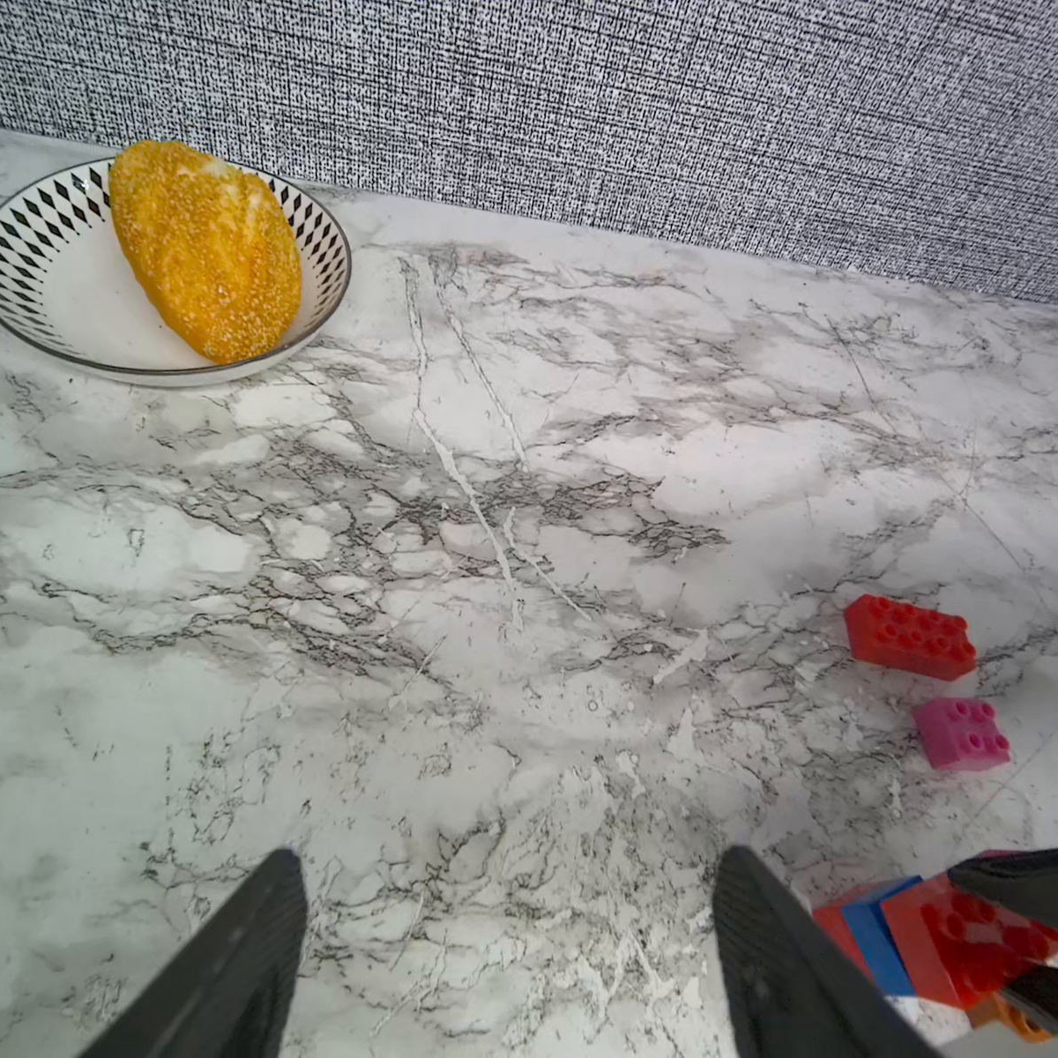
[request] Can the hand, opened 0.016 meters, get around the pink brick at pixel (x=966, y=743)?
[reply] No.
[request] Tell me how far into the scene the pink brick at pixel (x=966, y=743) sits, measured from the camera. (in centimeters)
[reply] 29.7 centimeters.
